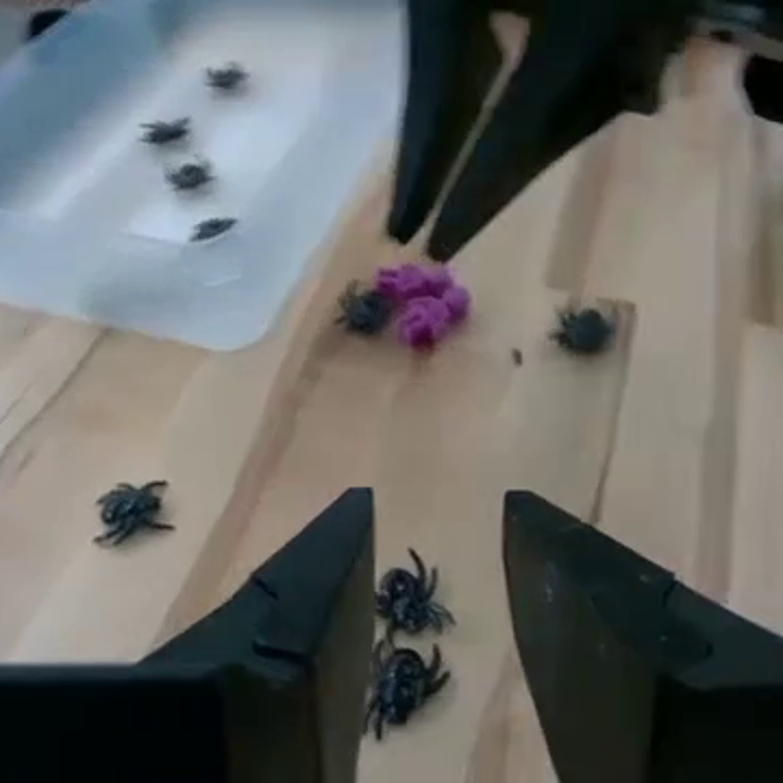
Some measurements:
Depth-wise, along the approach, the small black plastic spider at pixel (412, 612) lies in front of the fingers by 9.4 cm.
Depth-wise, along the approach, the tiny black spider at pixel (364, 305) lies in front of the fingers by 21.6 cm.
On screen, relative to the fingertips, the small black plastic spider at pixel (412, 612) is lower.
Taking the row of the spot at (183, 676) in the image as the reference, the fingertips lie above it.
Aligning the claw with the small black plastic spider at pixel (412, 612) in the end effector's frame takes 0.1 cm to the right and 8.8 cm down.
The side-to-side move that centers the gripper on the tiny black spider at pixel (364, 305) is 1.7 cm to the left.
